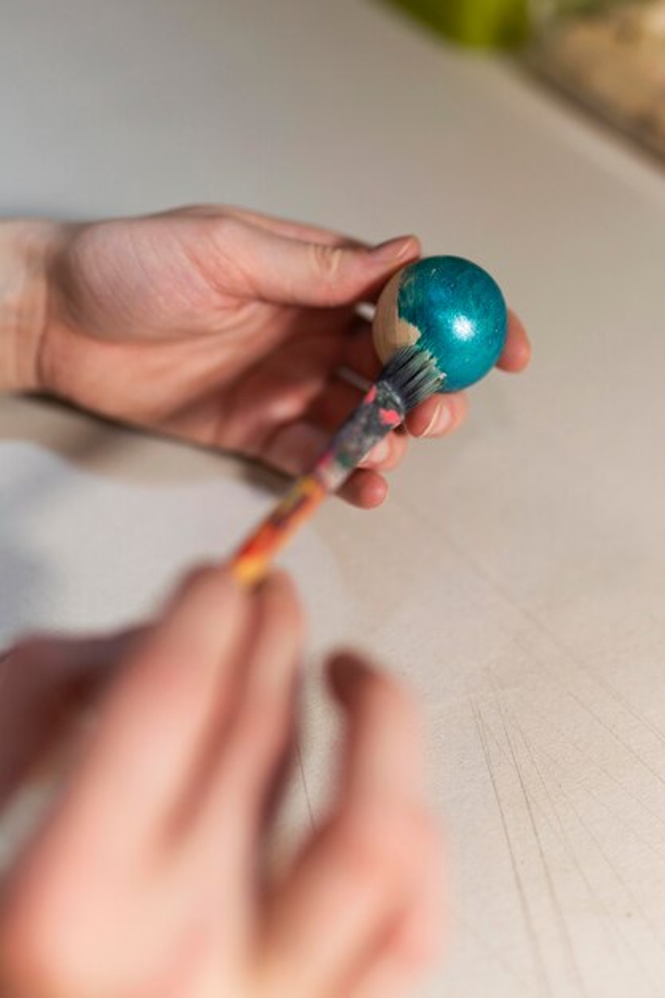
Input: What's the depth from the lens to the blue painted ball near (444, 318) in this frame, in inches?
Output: Around 20.3 inches
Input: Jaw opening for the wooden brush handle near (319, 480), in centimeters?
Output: Around 0.8 centimeters
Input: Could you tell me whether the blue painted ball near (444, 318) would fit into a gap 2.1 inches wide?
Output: Yep
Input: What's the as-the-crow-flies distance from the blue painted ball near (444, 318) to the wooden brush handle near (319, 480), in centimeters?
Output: Around 8.1 centimeters
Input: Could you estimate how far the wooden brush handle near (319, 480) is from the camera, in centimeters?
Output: Around 46.0 centimeters
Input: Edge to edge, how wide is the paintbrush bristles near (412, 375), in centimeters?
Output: Around 1.6 centimeters
